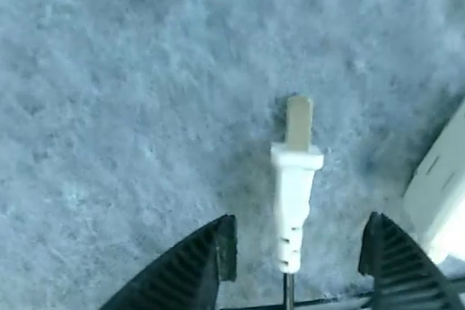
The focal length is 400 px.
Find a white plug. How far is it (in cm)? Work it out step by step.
Location: (296, 159)
Opposite edges: (294, 96), (301, 241)
Apparent size = sqrt((301 - 294)**2 + (241 - 96)**2) = 145 px
Real size ~ 4.6 cm
Distance = focal length * real size / apparent size = 400 * 4.6 / 145 = 12.7 cm
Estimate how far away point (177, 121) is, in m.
0.13
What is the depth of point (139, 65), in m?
0.12
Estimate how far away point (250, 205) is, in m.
0.14
